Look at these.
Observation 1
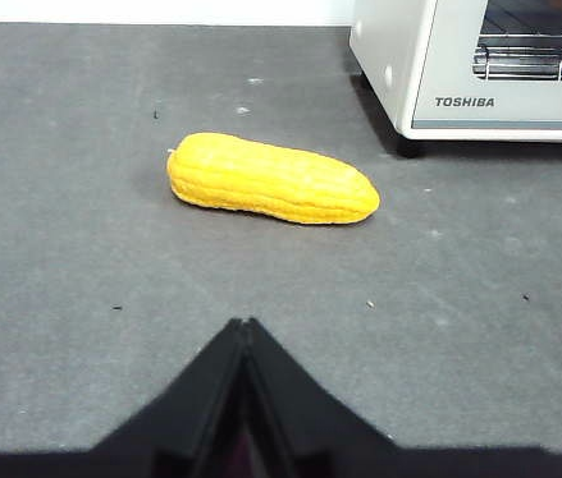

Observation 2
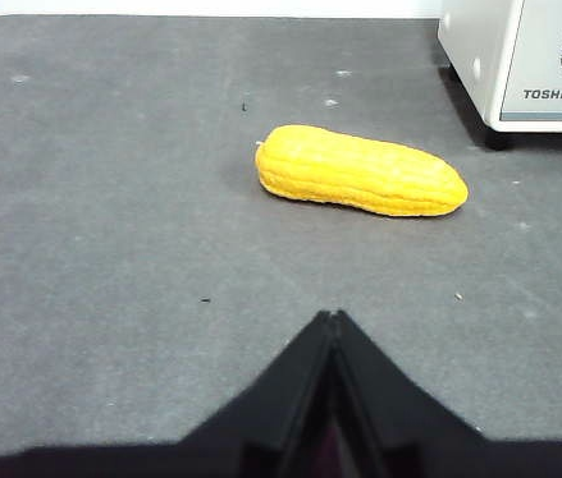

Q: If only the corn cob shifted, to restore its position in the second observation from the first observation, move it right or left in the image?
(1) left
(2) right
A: (2)
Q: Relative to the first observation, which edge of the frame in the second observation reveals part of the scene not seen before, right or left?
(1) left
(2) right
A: (1)
